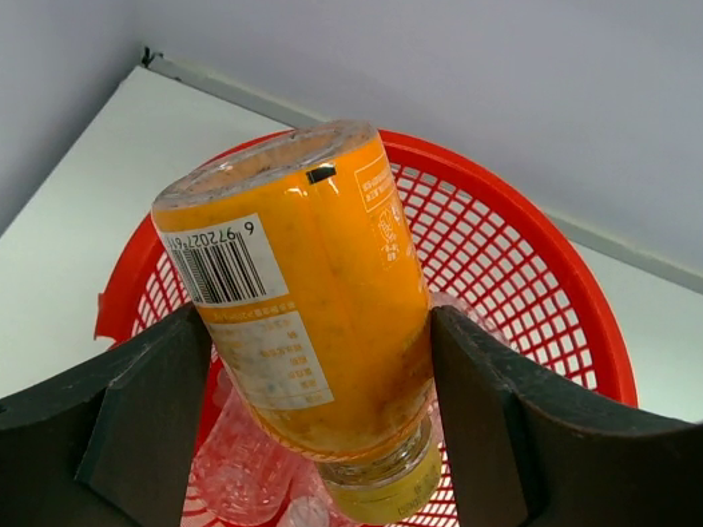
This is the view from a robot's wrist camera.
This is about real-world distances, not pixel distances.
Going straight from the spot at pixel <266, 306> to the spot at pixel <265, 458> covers 0.257 meters.
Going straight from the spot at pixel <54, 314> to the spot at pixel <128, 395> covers 0.385 meters.
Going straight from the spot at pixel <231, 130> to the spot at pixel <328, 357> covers 0.477 meters.
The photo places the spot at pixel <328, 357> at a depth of 0.122 meters.
